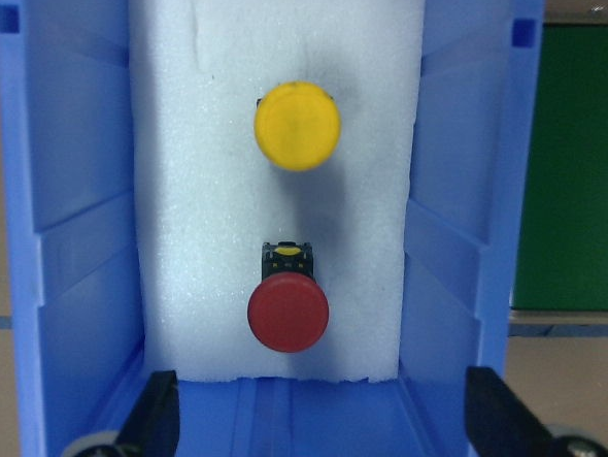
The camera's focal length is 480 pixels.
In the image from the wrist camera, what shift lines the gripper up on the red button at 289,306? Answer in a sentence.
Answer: That's 0.9 cm left and 0.5 cm up.
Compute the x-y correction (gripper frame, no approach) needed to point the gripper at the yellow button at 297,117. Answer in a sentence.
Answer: Move 0.5 cm left and 9.3 cm up.
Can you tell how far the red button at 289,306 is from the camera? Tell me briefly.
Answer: Approximately 22.6 cm.
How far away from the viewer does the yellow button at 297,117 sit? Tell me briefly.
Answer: Somewhere near 20.9 cm.
